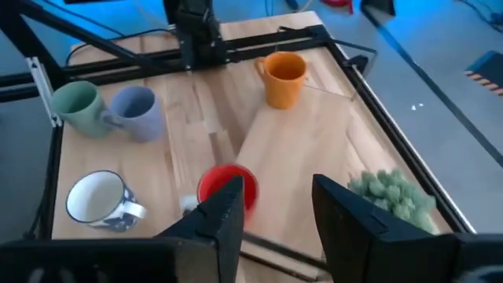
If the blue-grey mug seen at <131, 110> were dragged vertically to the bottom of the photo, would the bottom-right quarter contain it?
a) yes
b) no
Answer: b) no
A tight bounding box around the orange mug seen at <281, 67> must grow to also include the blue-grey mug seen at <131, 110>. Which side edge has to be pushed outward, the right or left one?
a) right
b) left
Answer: b) left
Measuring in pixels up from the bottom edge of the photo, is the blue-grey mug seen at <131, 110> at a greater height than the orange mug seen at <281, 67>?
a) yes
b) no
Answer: b) no
